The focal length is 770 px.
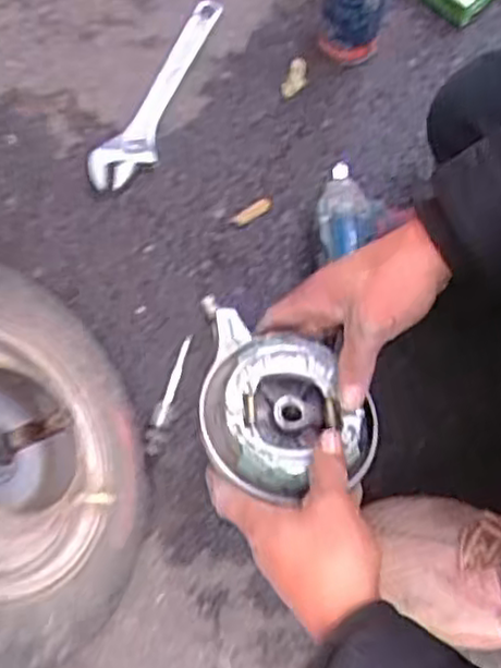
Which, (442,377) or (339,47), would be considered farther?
(339,47)

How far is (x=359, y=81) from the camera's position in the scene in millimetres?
858

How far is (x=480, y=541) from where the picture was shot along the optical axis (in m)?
0.628

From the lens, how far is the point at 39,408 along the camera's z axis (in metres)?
0.601

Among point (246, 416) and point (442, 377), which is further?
point (442, 377)

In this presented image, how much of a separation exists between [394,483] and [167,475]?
0.754 ft

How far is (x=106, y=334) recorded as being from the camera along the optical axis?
2.561 ft

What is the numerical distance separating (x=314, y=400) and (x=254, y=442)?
7.0 cm

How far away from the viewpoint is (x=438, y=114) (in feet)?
2.136

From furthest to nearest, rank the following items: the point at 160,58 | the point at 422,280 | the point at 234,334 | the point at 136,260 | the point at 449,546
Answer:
1. the point at 160,58
2. the point at 136,260
3. the point at 449,546
4. the point at 234,334
5. the point at 422,280

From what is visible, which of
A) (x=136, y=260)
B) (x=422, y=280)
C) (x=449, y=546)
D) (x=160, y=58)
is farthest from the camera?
(x=160, y=58)

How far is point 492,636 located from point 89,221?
563 mm

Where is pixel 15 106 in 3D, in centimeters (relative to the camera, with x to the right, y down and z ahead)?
(-25.6, -24.5, 87.0)

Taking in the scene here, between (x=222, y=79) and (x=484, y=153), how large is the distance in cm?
43.7

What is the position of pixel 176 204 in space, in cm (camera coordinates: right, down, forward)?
(-7.7, -13.4, 83.2)

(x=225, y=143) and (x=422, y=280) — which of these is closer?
(x=422, y=280)

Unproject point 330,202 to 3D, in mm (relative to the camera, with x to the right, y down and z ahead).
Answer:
(77, -125, 763)

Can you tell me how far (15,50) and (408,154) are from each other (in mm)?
455

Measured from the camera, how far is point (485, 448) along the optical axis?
0.764 meters

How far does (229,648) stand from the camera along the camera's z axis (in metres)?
0.686

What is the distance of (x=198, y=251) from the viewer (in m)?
0.807

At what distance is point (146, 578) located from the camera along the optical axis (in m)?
0.702

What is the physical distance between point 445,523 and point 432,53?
50.4cm
